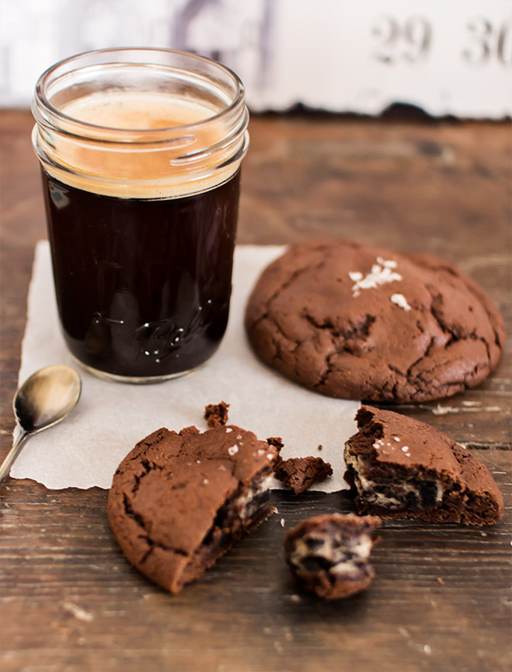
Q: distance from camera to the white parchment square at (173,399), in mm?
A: 390 millimeters
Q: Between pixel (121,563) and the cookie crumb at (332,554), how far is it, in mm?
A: 63 millimeters
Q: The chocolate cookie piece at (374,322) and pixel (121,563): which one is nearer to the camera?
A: Pixel (121,563)
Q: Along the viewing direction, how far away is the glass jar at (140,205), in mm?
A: 347 millimeters
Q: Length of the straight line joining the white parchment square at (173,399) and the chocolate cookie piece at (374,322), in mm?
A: 77 millimeters
